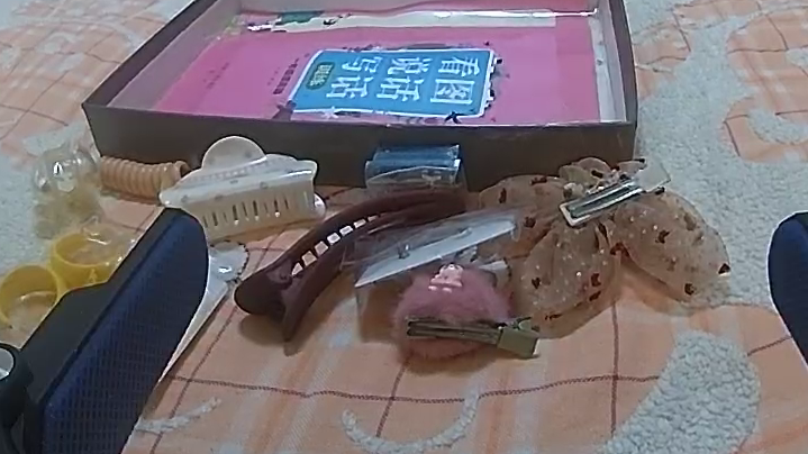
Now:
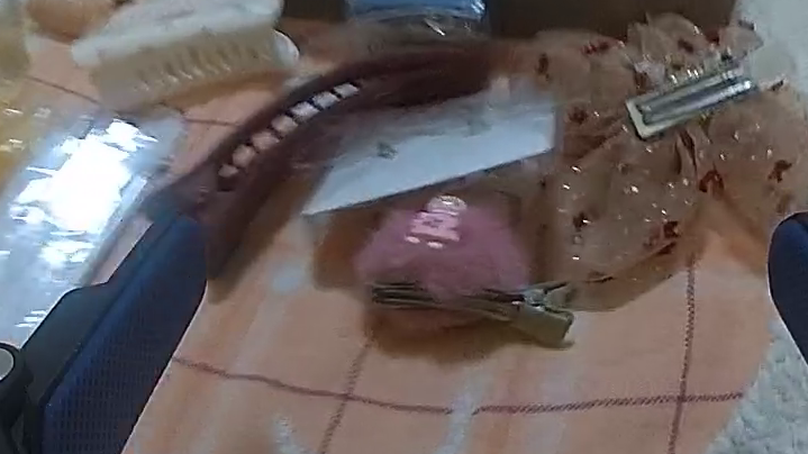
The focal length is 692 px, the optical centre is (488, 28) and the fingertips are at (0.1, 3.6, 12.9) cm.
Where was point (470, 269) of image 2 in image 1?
[470, 304]
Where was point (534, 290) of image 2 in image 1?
[511, 321]
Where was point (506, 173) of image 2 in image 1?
[485, 256]
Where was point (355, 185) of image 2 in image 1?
[388, 267]
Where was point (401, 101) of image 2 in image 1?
[410, 224]
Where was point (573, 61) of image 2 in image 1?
[523, 190]
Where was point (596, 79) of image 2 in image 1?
[539, 198]
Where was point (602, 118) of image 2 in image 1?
[545, 222]
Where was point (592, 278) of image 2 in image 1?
[548, 316]
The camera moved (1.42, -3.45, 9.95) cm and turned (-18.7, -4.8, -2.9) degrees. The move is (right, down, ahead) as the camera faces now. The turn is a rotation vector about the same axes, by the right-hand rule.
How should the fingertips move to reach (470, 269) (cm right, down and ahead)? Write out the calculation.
Match in image 1: (470, 304)
Lens distortion: small
With the camera's turn undone = (470, 304) rotated by (18.7, 4.8, 2.9) degrees = (520, 65)
Disparity in y = 65 - 269 = -204 px
Pixels from centre = 65 - 28 = 37 px
Depth = (focal length * move down - pixels from centre * move ahead) / disparity = (692 * (-3.45) - 37 * 9.95) / (-204) = (-2387.4 - 368.15) / (-204) = -2755.55 / (-204) = 13.5 cm
Right of the camera: about -0.4 cm
Down from the camera: about 4.9 cm
From the fingertips = (right, down, depth) - fingertips = (-0.4, 4.9, 13.5) - (0.1, 3.6, 12.9) = (-0.5, 1.3, 0.6) cm
Between the fingers? maybe
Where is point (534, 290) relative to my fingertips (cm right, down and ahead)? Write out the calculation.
Match in image 1: (511, 321)
Lens distortion: significant, but it mostly cancels in the depth
With the camera's turn undone = (511, 321) rotated by (18.7, 4.8, 2.9) degrees = (557, 82)
Disparity in y = 82 - 290 = -208 px
Pixels from centre = 82 - 28 = 54 px
Depth = (focal length * move down - pixels from centre * move ahead) / disparity = (692 * (-3.45) - 54 * 9.95) / (-208) = (-2387.4 - 537.3) / (-208) = -2924.7 / (-208) = 14.1 cm
Right of the camera: about 1.0 cm
Down from the camera: about 5.6 cm
From the fingertips = (right, down, depth) - fingertips = (1.0, 5.6, 14.1) - (0.1, 3.6, 12.9) = (0.9, 2.0, 1.2) cm
Between the fingers? no
